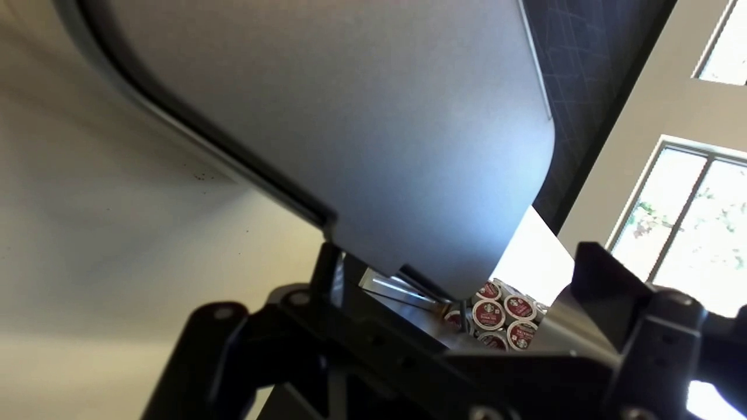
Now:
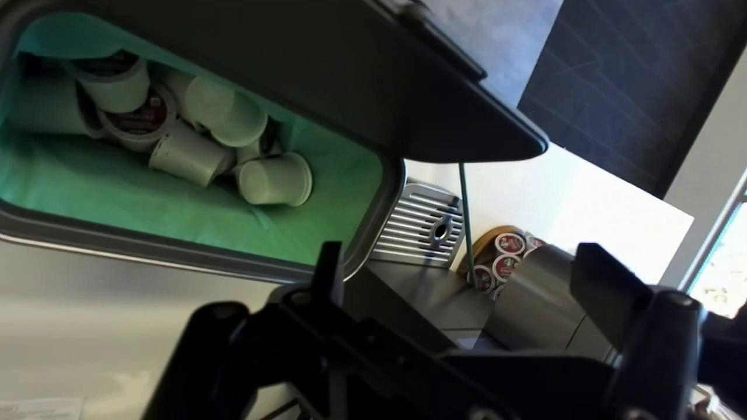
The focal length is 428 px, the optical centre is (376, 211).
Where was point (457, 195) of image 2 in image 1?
hidden
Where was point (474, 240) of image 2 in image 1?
hidden
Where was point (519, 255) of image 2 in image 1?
[500, 302]
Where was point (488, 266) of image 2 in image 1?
[467, 311]
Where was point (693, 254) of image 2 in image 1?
hidden
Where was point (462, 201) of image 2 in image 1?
hidden
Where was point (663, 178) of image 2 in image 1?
hidden
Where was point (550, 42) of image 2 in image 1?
hidden
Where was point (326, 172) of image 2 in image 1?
hidden
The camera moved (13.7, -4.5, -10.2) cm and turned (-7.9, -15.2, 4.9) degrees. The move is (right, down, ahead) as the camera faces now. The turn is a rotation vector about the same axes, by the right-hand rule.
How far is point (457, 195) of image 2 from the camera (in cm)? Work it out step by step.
In image 1: hidden, so can't triangulate
Depth by eye ~ 64.7 cm
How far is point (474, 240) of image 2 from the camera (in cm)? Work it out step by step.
In image 1: hidden, so can't triangulate
Depth by eye ~ 75.7 cm
